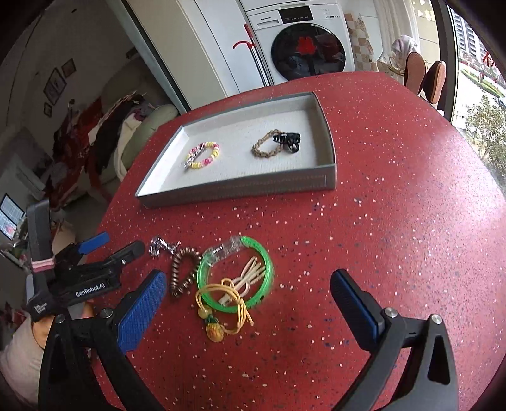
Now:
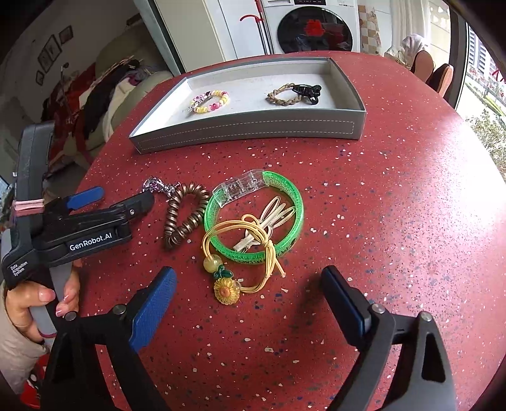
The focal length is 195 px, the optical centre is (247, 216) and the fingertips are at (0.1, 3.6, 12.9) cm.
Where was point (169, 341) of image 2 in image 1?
[176, 366]
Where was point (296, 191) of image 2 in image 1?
[266, 254]
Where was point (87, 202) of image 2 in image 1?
[96, 246]
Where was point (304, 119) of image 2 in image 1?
[279, 180]
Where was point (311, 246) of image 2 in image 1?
[279, 299]
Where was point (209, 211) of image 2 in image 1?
[201, 271]
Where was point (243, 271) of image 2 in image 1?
[227, 318]
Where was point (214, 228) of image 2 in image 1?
[201, 289]
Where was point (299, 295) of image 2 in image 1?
[268, 336]
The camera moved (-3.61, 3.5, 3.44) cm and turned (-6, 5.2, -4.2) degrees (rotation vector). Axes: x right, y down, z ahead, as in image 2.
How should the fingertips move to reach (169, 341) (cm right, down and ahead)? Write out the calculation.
In image 1: (176, 366)
Lens distortion: too large to triangulate
Depth ≈ 11.4 cm
Right of the camera ≈ -5.8 cm
Down from the camera ≈ 9.3 cm
From the fingertips = (right, down, depth) - fingertips = (-5.8, 9.3, 11.4) - (0.1, 3.6, 12.9) = (-5.9, 5.7, -1.5) cm
Would the fingertips close on that exact spot? no
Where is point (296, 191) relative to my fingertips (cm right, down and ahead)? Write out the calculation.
In image 1: (266, 254)
Lens distortion: small
With the camera's turn undone = (266, 254) rotated by (6, -5.2, 4.2) degrees = (246, 234)
Disparity in x = 246 - 296 = -50 px
Pixels from centre = 246 - 247 = -1 px
Depth = (focal length · move right - pixels from centre · move ahead) / disparity = (195 · (-3.61) - (-1) · 3.44) / (-50) = (-703.95 - (-3.44)) / (-50) = -700.51 / (-50) = 14.0 cm
Right of the camera = (x - centre x) · depth / focal length = (296 - 247) · 14.0 / 195 = 3.5 cm
Down from the camera = (y - centre y) · depth / focal length = (191 - 216) · 14.0 / 195 = -1.8 cm
From the fingertips = (right, down, depth) - fingertips = (3.5, -1.8, 14.0) - (0.1, 3.6, 12.9) = (3.4, -5.4, 1.1) cm
Would the fingertips close on that exact spot? no
